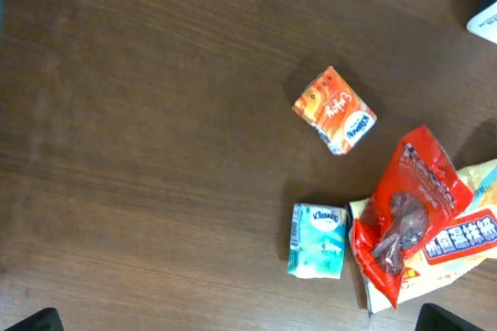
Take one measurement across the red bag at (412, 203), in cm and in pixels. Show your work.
Actual size ~ 15.3 cm
Endpoints: (363, 271), (447, 155)
Apparent size = sqrt((447 - 363)**2 + (271 - 155)**2) = 143 px
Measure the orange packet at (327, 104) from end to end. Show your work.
Actual size ~ 7.4 cm
Endpoints: (309, 85), (359, 139)
Apparent size = sqrt((359 - 309)**2 + (139 - 85)**2) = 74 px
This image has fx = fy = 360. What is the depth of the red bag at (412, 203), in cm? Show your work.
Depth = focal length * actual size / apparent size = 360 * 15.3 / 143 = 38.5 cm
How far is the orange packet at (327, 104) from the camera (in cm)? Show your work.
Depth = focal length * actual size / apparent size = 360 * 7.4 / 74 = 36.0 cm
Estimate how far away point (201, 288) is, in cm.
38.0
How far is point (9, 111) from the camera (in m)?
0.328
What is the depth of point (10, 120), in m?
0.329
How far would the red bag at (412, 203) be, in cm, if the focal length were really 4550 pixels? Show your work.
Depth = focal length * actual size / apparent size = 4550 * 15.3 / 143 = 486.8 cm
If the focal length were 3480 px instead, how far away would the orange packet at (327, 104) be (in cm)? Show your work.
Depth = focal length * actual size / apparent size = 3480 * 7.4 / 74 = 348.0 cm
